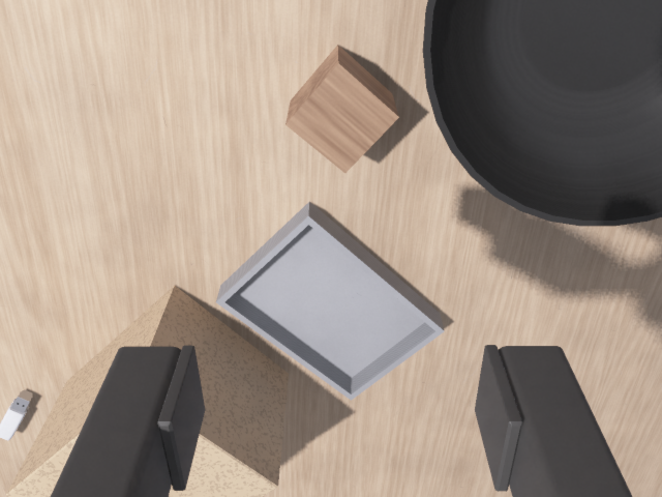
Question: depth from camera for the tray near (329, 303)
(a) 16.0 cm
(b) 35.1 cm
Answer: (b) 35.1 cm

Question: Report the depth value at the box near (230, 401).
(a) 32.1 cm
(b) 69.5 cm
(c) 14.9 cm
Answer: (a) 32.1 cm

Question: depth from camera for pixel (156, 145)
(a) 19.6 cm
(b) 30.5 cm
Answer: (b) 30.5 cm

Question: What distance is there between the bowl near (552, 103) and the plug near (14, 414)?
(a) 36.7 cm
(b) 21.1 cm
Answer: (a) 36.7 cm

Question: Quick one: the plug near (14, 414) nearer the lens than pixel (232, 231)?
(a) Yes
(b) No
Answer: (b) No

